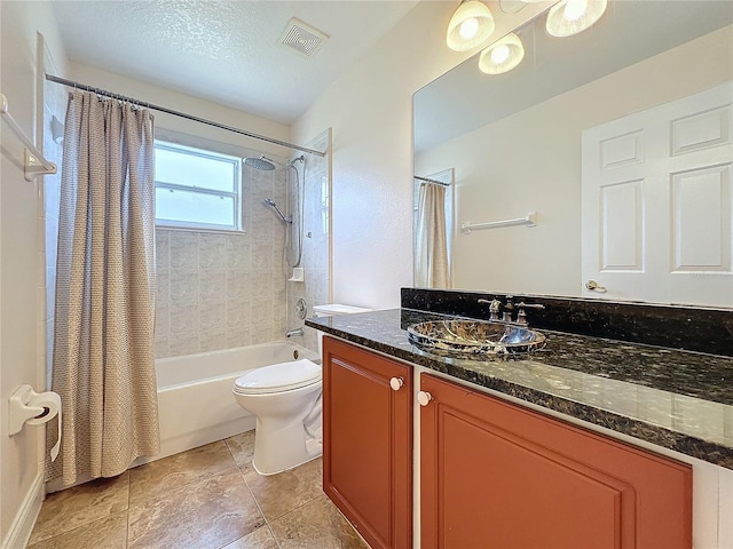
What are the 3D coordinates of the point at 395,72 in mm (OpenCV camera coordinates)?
(164, -1132, 1709)

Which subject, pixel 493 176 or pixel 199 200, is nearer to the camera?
pixel 493 176

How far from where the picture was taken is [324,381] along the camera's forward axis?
4.13 ft

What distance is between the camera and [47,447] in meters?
1.43

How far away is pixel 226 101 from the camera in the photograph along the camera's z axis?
2.44 metres

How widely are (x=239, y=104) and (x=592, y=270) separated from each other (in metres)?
2.70

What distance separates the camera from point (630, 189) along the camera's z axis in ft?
3.06

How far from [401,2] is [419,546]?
7.41 feet

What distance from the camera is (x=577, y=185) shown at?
106 centimetres

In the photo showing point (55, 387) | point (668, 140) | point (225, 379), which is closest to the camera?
point (668, 140)

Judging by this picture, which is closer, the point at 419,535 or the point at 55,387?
the point at 419,535

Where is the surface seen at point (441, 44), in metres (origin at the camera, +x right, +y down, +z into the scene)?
(0.36, -1.11, 1.47)

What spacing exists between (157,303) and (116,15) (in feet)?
5.74

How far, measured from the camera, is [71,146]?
5.03 feet

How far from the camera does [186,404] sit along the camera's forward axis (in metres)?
1.82

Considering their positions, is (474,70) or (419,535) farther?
(474,70)

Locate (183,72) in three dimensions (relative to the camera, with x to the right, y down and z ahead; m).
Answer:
(-1.25, -1.38, 2.08)

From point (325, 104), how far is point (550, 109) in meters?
1.69

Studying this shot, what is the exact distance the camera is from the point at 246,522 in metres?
1.31

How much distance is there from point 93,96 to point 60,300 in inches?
41.9

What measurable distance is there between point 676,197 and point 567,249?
1.00 ft

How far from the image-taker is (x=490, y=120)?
52.4 inches

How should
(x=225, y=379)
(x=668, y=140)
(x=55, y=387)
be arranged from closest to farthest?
(x=668, y=140)
(x=55, y=387)
(x=225, y=379)
